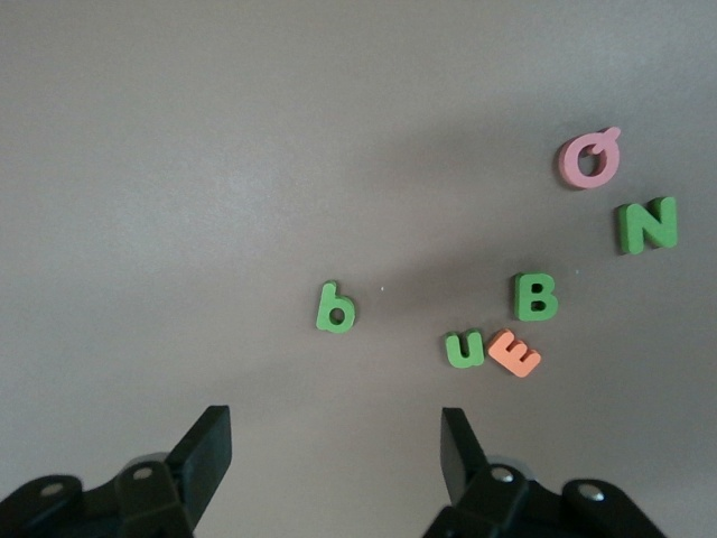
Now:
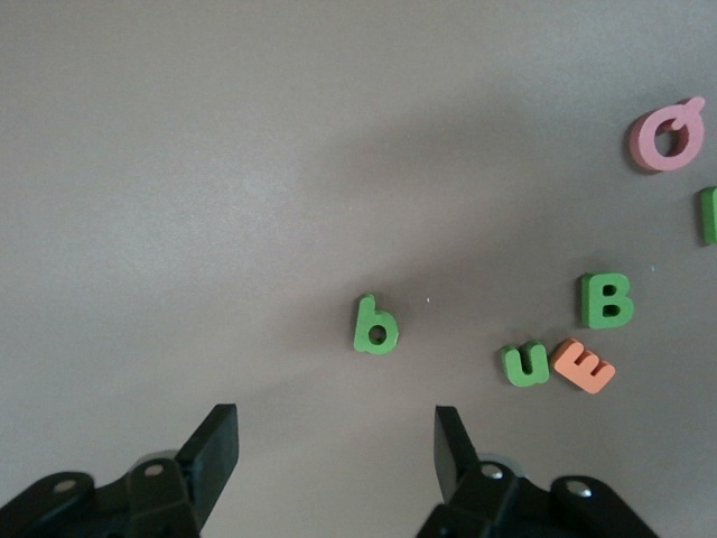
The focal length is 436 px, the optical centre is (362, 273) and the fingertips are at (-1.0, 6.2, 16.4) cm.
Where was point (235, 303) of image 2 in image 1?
[218, 283]
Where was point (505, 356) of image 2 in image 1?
[447, 341]
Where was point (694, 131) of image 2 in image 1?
[611, 156]
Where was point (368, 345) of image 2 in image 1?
[328, 325]
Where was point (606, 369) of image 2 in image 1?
[533, 356]
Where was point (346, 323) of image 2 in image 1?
[311, 305]
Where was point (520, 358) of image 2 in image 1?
[459, 342]
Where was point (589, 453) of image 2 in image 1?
[518, 432]
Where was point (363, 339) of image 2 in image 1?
[324, 319]
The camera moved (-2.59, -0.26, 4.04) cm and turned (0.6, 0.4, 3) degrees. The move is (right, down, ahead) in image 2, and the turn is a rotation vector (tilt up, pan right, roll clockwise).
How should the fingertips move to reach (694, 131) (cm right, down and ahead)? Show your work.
Match in image 1: (611, 156)
Lens distortion: small
With the camera's turn undone = (611, 156) rotated by (-0.6, -0.4, -3) degrees = (600, 149)
Parallax in x = 600 − 694 = -94 px
Pixels from centre = 600 − 362 = 238 px
Depth = (focal length × move right − pixels from centre × move ahead) / parallax = (436 × (-2.59) − 238 × 4.04) / (-94) = (-1129.24 − 961.52) / (-94) = -2090.76 / (-94) = 22.2 cm
Right of the camera ≈ 17.1 cm
Down from the camera ≈ -7.3 cm
Offset = (right, down, depth) − fingertips = (17.1, -7.3, 22.2) − (-1.0, 6.2, 16.4) = (18.1, -13.5, 5.8) cm
Between the fingers? no
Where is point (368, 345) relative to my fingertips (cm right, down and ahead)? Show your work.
Match in image 1: (328, 325)
Lens distortion: small
With the camera's turn undone = (328, 325) rotated by (-0.6, -0.4, -3) degrees = (328, 331)
Parallax in x = 328 − 368 = -40 px
Pixels from centre = 328 − 362 = -34 px
Depth = (focal length × move right − pixels from centre × move ahead) / parallax = (436 × (-2.59) − (-34) × 4.04) / (-40) = (-1129.24 − (-137.36)) / (-40) = -991.88 / (-40) = 24.8 cm
Right of the camera = (x − centre x) × depth / focal length = (368 − 362) × 24.8 / 436 = 0.3 cm
Down from the camera = (y − centre y) × depth / focal length = (345 − 273) × 24.8 / 436 = 4.1 cm
Offset = (right, down, depth) − fingertips = (0.3, 4.1, 24.8) − (-1.0, 6.2, 16.4) = (1.3, -2.1, 8.4) cm
Between the fingers? no
